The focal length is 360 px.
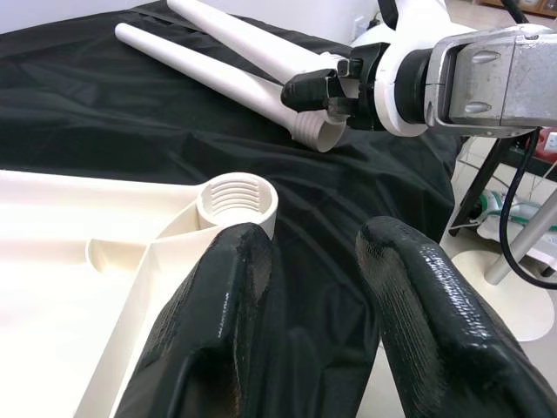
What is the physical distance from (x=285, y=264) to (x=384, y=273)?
0.538ft

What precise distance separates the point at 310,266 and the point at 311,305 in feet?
0.09

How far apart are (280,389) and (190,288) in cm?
14.6

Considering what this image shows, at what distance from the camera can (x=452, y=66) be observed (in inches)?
7.56

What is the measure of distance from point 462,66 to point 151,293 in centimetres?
20.9

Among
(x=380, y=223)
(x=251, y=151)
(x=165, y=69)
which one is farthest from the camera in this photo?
(x=165, y=69)

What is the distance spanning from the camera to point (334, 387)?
0.637ft

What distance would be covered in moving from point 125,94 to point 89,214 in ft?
0.64

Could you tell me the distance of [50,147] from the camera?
296 millimetres

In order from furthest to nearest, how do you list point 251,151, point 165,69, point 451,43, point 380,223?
point 165,69 > point 251,151 > point 451,43 > point 380,223

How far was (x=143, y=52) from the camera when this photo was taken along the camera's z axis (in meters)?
0.46

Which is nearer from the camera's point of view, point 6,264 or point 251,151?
point 6,264

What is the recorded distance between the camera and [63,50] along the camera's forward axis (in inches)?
17.27

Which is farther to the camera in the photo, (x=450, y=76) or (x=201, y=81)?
(x=201, y=81)

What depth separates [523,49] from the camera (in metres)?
0.17

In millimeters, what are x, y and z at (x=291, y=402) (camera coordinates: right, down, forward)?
(5, 102, 184)

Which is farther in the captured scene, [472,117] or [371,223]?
[472,117]

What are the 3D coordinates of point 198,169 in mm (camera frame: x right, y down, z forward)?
(-70, -33, 297)

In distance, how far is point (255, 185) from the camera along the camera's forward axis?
23.8 centimetres

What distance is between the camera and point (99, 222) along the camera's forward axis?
226 mm

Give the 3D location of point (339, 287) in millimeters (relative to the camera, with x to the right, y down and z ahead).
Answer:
(38, 53, 236)

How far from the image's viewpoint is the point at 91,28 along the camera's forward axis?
507mm

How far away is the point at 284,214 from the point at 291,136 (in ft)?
0.33
